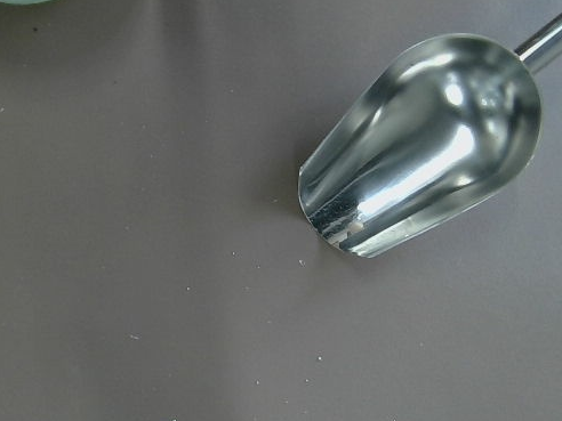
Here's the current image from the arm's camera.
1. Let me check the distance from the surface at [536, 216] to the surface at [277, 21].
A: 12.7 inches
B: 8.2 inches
B
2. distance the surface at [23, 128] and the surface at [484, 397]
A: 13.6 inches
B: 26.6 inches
A
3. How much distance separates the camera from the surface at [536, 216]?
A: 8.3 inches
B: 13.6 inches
B
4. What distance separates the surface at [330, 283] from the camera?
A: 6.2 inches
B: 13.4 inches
B
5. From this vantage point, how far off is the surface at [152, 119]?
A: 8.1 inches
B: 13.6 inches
B
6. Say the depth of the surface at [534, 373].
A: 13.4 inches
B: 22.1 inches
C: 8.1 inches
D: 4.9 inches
A
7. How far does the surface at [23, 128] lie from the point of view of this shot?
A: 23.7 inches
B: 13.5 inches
B
